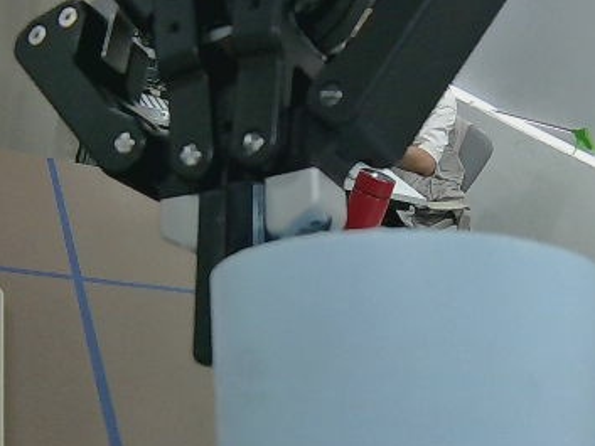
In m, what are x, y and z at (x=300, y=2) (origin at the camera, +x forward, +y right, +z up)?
(0.189, 0.001, 0.053)

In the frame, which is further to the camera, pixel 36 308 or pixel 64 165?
pixel 64 165

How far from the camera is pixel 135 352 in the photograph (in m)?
0.771

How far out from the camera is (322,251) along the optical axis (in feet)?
0.436

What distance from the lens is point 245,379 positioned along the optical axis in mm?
142

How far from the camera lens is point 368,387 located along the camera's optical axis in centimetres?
12.7

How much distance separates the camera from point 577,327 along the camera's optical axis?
136 mm

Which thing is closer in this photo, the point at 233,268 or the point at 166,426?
the point at 233,268

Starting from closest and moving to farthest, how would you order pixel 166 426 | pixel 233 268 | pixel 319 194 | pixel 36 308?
pixel 233 268 → pixel 319 194 → pixel 166 426 → pixel 36 308

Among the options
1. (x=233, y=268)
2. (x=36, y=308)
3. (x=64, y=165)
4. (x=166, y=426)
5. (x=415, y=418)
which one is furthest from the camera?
(x=64, y=165)

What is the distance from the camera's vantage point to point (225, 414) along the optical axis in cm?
14.8

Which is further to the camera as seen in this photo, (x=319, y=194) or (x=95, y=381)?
(x=95, y=381)

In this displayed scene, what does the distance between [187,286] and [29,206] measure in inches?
9.74

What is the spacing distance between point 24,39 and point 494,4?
0.435 ft

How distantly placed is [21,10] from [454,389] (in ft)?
5.532

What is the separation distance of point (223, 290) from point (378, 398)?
40mm

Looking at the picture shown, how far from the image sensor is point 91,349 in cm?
75.5

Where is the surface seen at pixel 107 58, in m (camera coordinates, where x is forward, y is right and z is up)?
(0.230, -0.055, 0.048)

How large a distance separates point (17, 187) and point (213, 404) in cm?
50.6

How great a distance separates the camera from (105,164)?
20.7 centimetres

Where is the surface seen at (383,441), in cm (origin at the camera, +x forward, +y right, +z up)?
(12.6, 1.4, -3.6)

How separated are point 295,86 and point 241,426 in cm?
8.5

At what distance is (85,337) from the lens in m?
0.770
